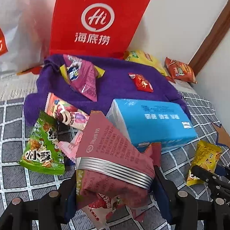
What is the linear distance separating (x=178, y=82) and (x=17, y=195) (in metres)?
0.636

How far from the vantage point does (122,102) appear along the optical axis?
0.212 m

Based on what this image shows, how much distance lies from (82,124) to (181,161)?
206mm

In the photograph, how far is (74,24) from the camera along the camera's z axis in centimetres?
27.5

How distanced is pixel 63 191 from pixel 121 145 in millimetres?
52

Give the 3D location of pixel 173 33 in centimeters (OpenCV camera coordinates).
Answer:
(25.1, -37.3, 47.2)

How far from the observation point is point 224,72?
0.482m

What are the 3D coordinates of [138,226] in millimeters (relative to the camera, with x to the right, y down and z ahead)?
(32, 147, 132)

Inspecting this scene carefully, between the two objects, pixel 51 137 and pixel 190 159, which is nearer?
pixel 51 137

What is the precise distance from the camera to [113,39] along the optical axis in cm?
34.0

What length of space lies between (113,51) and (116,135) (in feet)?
1.113

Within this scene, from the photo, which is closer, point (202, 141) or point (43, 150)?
point (43, 150)

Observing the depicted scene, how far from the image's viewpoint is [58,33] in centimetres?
27.9

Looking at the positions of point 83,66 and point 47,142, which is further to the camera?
point 83,66

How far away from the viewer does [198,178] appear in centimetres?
18.7

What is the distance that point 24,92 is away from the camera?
0.806 ft

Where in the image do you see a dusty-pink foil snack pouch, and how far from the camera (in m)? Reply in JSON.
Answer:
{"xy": [111, 156], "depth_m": 0.085}

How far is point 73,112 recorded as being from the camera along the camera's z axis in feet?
0.608
